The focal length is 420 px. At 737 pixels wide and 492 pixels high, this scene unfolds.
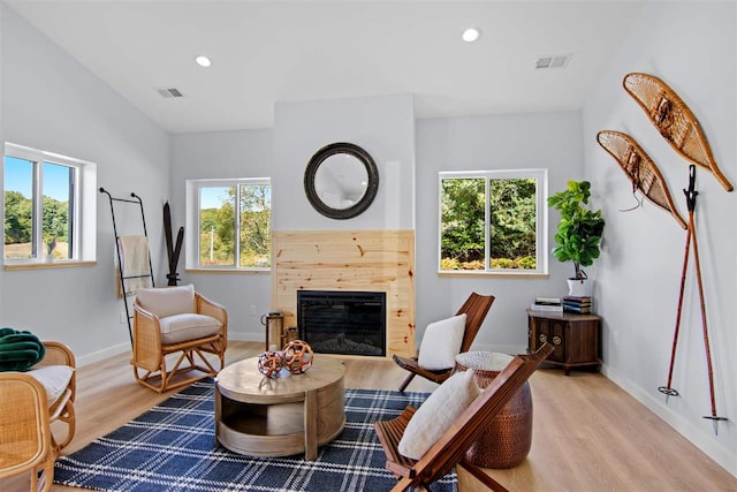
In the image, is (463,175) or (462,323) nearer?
(462,323)

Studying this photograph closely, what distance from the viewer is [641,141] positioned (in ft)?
10.1

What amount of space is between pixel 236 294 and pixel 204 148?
1853 mm

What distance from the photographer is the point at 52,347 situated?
249cm

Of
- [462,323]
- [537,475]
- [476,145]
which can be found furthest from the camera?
[476,145]

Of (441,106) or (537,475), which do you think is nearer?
(537,475)

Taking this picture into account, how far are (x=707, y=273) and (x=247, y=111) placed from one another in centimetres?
432

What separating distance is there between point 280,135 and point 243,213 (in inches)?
48.8

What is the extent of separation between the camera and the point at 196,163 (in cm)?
524

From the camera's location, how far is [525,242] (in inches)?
181

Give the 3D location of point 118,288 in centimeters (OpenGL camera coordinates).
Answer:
(-263, -45, -442)

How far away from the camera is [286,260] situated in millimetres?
4445

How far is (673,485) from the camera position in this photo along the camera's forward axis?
204cm

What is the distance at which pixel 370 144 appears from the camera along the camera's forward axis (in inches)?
169

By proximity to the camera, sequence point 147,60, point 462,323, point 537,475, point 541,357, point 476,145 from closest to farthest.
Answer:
point 541,357 < point 537,475 < point 462,323 < point 147,60 < point 476,145

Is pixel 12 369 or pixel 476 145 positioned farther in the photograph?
pixel 476 145

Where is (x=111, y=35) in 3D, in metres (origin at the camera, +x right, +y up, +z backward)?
(-2.21, 1.81, -3.62)

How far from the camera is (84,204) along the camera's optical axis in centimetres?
418

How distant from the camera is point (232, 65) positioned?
393cm

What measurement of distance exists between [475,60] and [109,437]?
388cm

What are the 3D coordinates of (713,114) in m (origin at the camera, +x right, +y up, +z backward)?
(1.88, 0.72, -2.30)

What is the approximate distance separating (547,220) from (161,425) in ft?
12.9

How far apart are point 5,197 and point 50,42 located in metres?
1.41
